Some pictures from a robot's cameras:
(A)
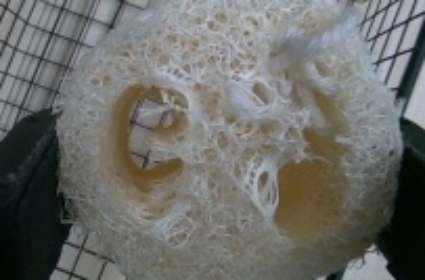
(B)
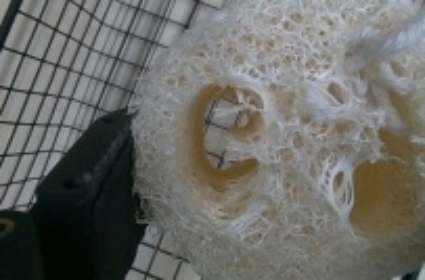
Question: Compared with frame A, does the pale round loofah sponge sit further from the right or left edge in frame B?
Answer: left

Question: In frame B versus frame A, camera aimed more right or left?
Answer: left

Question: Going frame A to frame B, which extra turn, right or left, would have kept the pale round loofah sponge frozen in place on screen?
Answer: right

